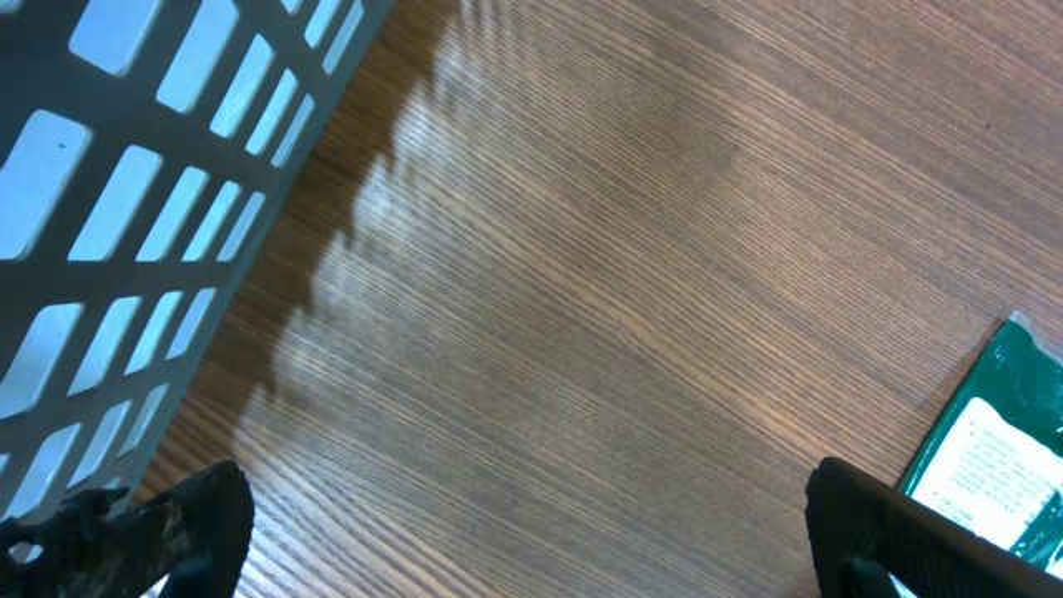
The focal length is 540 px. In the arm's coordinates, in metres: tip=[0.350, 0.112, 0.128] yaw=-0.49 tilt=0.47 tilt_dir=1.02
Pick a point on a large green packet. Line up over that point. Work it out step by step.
Large green packet: pixel (984, 475)
Where the gripper would land: (519, 382)
Offset right in the picture ≈ 0.212 m
Offset up in the picture ≈ -0.041 m
Picture right, in the arm's axes = (cos(yaw), sin(yaw)) = (cos(-0.49), sin(-0.49)) = (0.882, -0.471)
Picture up, in the arm's axes = (-sin(yaw), cos(yaw)) = (0.471, 0.882)
Move = offset right × picture right + offset up × picture up = 0.212 × (0.882, -0.471) + (-0.041) × (0.471, 0.882) = (0.168, -0.136) m
Goal = tip + move = (0.350, 0.112) + (0.168, -0.136) = (0.518, -0.024) m
Length of the move = √(0.168² + (-0.136)²) = 0.216 m
Lined up before moving (within 0.02 m)? 0.216 ≥ 0.02, so no
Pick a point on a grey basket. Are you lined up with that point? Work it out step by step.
Grey basket: pixel (171, 93)
Where the gripper would land: (519, 382)
Offset right in the picture ≈ -0.088 m
Offset up in the picture ≈ 0.084 m
Picture right, in the arm's axes = (cos(yaw), sin(yaw)) = (cos(-0.49), sin(-0.49)) = (0.882, -0.471)
Picture up, in the arm's axes = (-sin(yaw), cos(yaw)) = (0.471, 0.882)
Move = offset right × picture right + offset up × picture up = -0.088 × (0.882, -0.471) + 0.084 × (0.471, 0.882) = (-0.038, 0.116) m
Goal = tip + move = (0.350, 0.112) + (-0.038, 0.116) = (0.312, 0.228) m
Length of the move = √((-0.038)² + 0.116²) = 0.122 m
Lined up (within 0.02 m)? 0.122 ≥ 0.02, so no
